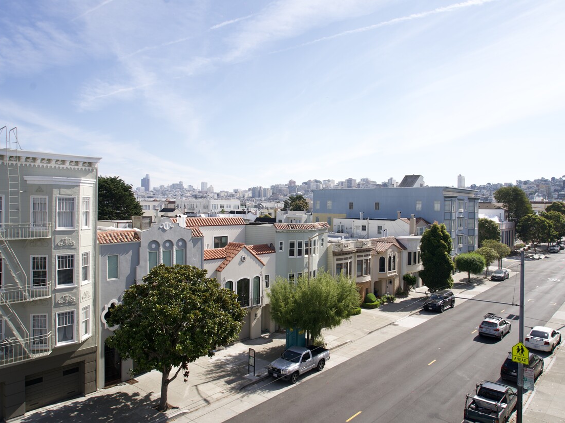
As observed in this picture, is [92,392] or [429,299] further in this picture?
[429,299]

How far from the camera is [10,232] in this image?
20.0 meters

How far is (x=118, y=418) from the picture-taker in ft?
65.3

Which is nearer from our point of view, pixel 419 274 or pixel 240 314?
pixel 240 314

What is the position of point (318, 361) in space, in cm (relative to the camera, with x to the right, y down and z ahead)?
(246, 1014, 2593)

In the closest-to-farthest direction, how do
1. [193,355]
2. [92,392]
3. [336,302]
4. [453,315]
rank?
[193,355] < [92,392] < [336,302] < [453,315]

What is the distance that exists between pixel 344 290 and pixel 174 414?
1371 centimetres

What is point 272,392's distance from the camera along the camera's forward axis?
2284cm

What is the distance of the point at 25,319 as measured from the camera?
2063 centimetres

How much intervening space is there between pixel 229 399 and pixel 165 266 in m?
8.37

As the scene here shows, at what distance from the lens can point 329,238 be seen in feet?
164

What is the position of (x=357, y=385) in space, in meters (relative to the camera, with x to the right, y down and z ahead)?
(4.59, 10.68, 23.54)

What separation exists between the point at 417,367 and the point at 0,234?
85.0ft

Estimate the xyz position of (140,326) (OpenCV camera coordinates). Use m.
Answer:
(-6.99, 5.70, 19.30)

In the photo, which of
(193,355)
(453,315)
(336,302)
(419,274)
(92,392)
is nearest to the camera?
(193,355)

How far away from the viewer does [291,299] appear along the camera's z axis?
27.1m

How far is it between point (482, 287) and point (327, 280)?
35.5 meters

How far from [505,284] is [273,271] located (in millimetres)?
40421

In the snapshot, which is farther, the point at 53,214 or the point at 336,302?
the point at 336,302

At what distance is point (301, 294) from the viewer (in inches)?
1065

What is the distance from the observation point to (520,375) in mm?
17530

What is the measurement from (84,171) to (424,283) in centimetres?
3820

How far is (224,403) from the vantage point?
21556mm
